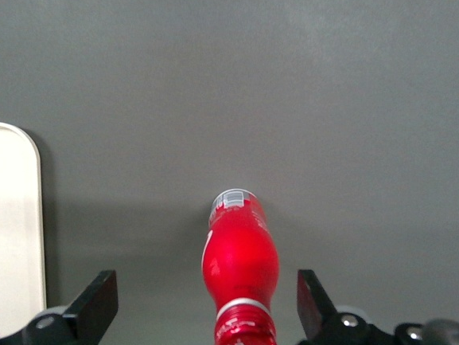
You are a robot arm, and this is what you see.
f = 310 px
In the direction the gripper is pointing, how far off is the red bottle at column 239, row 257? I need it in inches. 0.7 inches
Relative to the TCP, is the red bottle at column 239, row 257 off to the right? yes
